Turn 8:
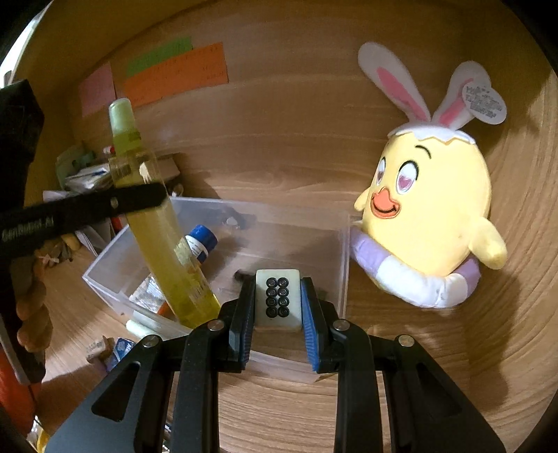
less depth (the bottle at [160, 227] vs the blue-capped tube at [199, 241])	the bottle
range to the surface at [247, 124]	10.6 inches
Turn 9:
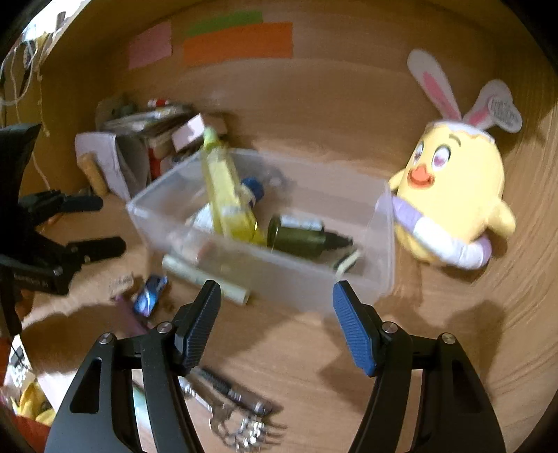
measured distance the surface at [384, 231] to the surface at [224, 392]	7.9 inches
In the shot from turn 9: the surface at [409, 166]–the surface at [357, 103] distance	4.8 inches
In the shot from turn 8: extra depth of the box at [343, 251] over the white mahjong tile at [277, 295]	2.7 inches
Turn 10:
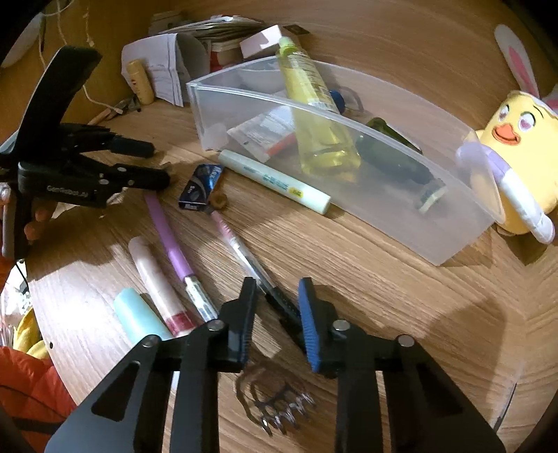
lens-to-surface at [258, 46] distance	9.0 inches
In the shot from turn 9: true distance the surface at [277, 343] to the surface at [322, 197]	7.7 inches
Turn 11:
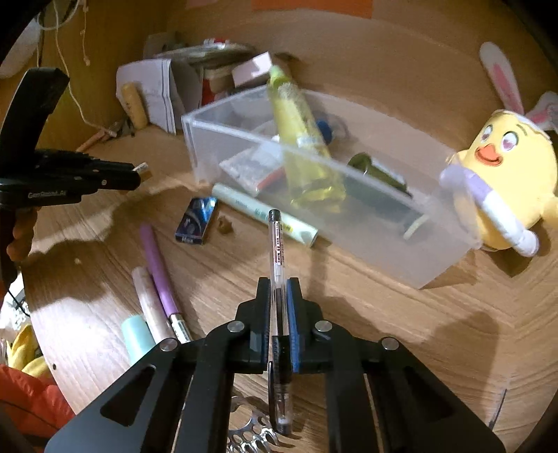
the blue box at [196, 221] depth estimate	7.1 inches
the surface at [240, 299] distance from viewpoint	5.7 inches
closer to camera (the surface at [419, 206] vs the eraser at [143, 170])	the surface at [419, 206]
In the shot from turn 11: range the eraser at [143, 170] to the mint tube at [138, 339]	6.1 inches
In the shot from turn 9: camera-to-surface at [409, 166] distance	8.7 inches
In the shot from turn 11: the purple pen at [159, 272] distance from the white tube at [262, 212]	3.8 inches
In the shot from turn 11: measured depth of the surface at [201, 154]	7.5 inches
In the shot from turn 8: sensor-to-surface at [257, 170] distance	12.4 inches
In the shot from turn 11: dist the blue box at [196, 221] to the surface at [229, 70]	10.6 inches
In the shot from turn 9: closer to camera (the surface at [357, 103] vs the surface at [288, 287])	the surface at [288, 287]
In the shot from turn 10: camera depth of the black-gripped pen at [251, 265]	5.3 inches
